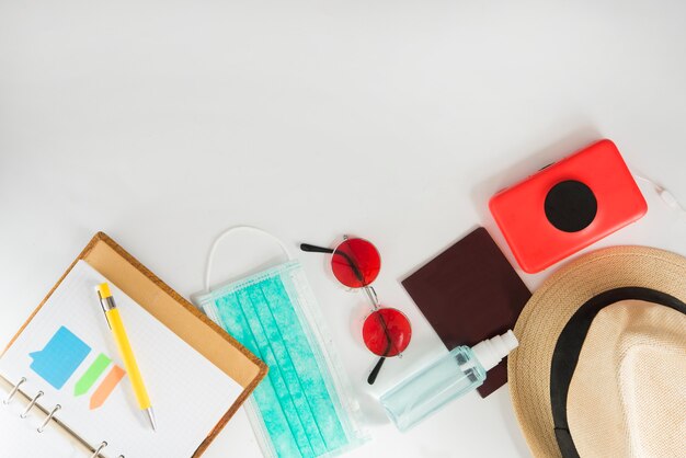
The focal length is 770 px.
Input: How far off is the red sunglasses at 362,275 from the yellow pen at 125,350?
(A) 112 millimeters
(B) 222 millimeters
Output: (B)
Input: Is the hand sanitizer bottle at 445,380's width under 90 millimeters?
(A) Yes
(B) No
Output: (A)
Input: longest dimension the hand sanitizer bottle at 445,380
(A) 94 millimeters
(B) 136 millimeters
Output: (B)
Input: How long is the yellow pen at 125,350, measured along its longest visible side?
(A) 139 millimeters
(B) 67 millimeters
Output: (A)
Input: I need the width of the yellow pen at 125,350. [millimeters]
Output: 10 millimeters
